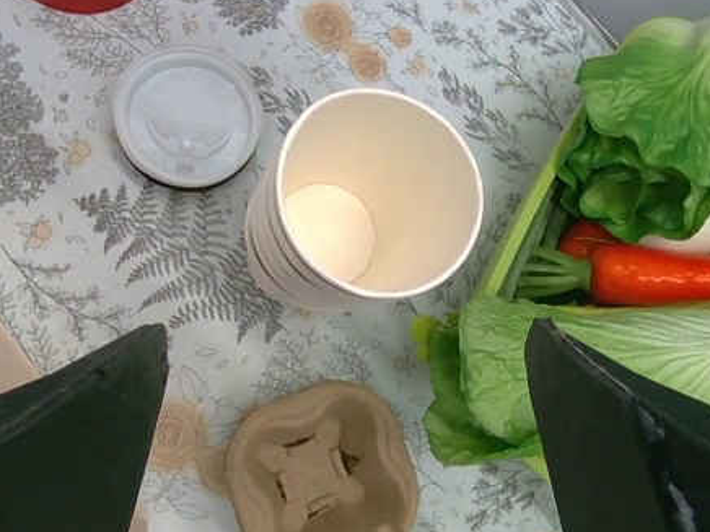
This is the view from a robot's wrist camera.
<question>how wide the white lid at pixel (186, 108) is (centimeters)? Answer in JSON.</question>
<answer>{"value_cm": 9.0}</answer>
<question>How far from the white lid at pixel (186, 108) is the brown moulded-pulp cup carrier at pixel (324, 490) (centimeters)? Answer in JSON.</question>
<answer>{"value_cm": 26.0}</answer>
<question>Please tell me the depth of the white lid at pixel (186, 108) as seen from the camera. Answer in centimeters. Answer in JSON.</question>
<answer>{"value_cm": 41.1}</answer>
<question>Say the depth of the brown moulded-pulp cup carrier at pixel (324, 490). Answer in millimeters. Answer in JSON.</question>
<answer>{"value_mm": 406}</answer>
